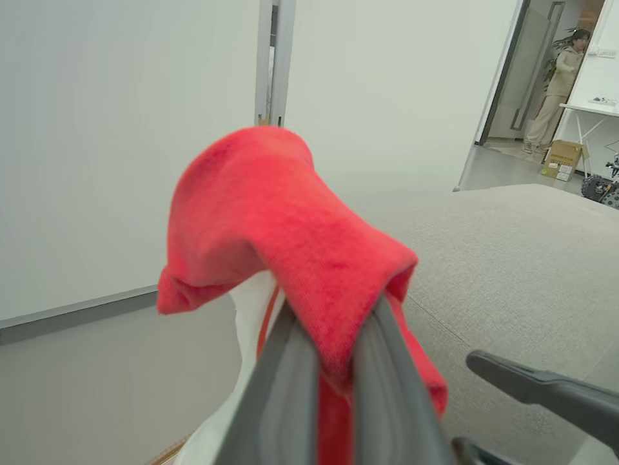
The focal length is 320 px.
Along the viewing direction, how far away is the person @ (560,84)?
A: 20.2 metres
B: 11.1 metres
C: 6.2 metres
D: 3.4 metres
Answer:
D
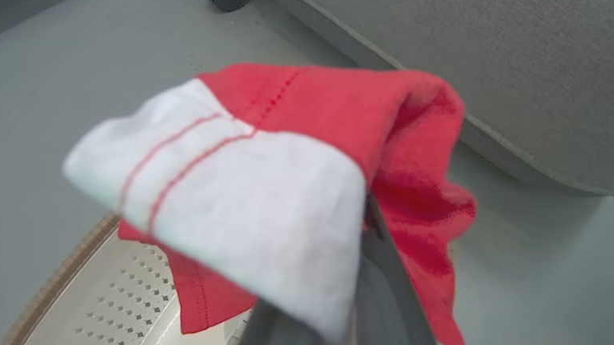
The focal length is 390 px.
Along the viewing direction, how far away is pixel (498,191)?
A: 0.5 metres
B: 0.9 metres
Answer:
A
